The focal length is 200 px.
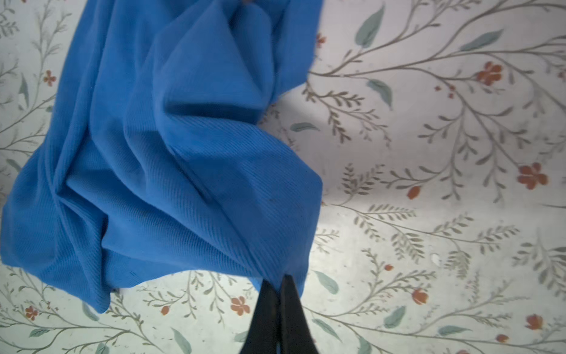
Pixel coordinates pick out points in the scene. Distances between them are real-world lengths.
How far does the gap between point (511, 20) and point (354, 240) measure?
0.607 ft

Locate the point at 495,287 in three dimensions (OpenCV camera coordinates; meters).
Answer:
(0.164, 0.080, 0.162)

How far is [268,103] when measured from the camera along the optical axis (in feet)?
0.510

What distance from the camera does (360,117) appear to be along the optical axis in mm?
161

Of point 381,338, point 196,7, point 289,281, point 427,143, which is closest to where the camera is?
point 289,281

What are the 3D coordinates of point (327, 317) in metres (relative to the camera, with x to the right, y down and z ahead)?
(0.039, 0.115, 0.182)

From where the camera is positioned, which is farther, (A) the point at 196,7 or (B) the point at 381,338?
(B) the point at 381,338

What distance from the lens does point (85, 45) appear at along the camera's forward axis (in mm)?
171

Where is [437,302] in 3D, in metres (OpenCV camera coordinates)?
(0.125, 0.094, 0.168)

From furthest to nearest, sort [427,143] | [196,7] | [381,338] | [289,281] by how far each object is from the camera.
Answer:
[381,338] → [427,143] → [196,7] → [289,281]

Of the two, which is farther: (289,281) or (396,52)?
(396,52)

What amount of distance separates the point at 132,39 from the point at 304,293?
9.57 inches

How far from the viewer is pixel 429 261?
0.544ft

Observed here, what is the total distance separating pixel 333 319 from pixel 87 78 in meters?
0.286

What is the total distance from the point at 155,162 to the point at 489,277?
0.822 ft

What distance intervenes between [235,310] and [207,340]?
43 millimetres

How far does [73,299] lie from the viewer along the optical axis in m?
0.215

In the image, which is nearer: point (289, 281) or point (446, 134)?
point (289, 281)

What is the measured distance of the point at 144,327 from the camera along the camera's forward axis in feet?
0.680

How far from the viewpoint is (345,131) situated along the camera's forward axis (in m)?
0.164

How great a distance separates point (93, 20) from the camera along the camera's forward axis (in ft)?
0.556

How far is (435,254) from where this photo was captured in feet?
0.541

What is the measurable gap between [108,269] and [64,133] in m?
0.121
